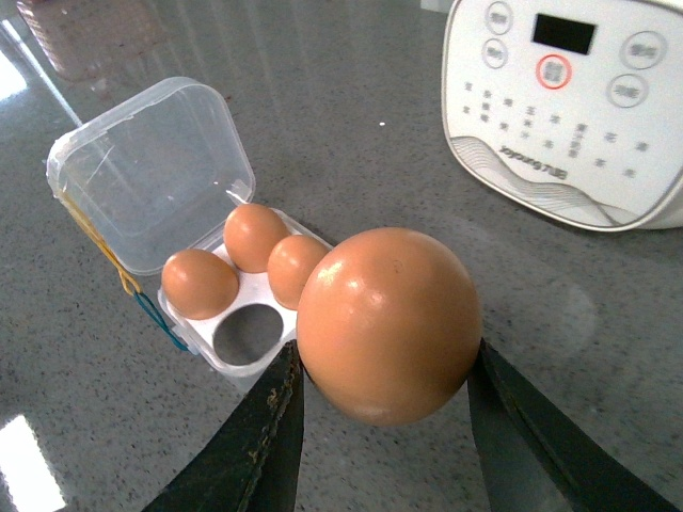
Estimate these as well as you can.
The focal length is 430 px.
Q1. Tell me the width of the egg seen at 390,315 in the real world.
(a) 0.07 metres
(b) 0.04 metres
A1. b

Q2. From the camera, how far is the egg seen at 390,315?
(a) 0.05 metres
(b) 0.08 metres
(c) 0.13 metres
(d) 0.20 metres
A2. b

